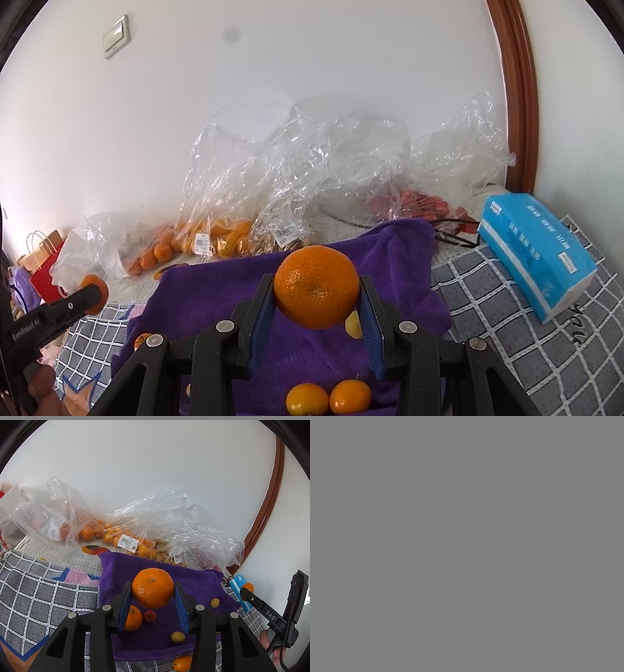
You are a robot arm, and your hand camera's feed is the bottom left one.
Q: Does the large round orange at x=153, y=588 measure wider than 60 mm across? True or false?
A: false
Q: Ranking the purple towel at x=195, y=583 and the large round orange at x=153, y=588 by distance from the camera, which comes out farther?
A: the purple towel
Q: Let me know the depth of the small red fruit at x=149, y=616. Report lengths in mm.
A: 179 mm
